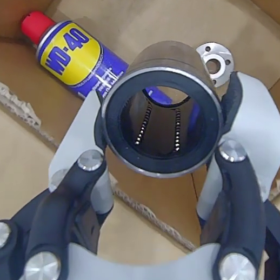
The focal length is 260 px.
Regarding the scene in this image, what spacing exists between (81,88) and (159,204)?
0.144 meters

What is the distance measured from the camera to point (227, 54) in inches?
11.85

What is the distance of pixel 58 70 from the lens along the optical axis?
0.909 feet

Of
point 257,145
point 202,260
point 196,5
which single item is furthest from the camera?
point 196,5

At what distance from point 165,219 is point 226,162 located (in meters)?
0.155

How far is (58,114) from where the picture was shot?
9.45 inches

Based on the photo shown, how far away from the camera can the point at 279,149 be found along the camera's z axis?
0.284 ft

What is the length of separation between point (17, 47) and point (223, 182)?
29.0 cm

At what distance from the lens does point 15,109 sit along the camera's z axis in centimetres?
20.6

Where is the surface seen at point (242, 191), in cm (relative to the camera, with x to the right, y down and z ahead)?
(3.0, 1.5, 7.6)

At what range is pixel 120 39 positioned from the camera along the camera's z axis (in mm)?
317

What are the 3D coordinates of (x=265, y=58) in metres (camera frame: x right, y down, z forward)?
(0.160, -0.103, 0.307)

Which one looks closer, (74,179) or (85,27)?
(74,179)

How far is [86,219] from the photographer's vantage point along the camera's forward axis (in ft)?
0.293

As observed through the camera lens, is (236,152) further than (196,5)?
No

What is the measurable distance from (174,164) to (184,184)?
0.675ft

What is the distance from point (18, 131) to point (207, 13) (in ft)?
0.820

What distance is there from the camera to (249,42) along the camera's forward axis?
302 millimetres

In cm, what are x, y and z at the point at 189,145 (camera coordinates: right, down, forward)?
(2.1, 0.2, 10.9)

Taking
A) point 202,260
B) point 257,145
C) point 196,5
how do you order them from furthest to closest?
point 196,5 → point 257,145 → point 202,260

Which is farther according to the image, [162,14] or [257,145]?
[162,14]

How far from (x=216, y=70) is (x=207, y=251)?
282mm

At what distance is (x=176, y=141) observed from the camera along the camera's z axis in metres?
0.117
